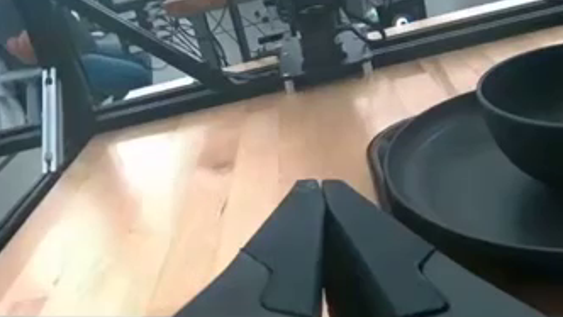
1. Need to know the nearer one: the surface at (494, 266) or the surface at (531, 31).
surface at (494, 266)
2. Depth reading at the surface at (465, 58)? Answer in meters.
0.688
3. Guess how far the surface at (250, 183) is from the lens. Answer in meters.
0.534
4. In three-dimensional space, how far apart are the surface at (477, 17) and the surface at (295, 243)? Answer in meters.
0.761
